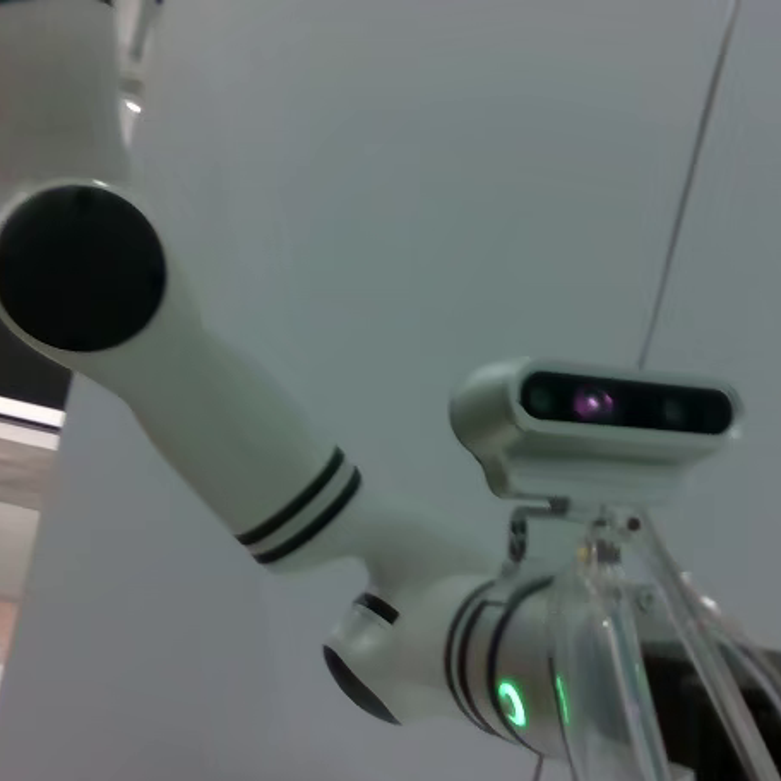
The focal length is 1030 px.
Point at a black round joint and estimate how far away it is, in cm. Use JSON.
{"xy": [79, 257], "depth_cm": 35.3}
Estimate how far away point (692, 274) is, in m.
0.695
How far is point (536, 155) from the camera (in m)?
0.699
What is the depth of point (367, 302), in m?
0.706
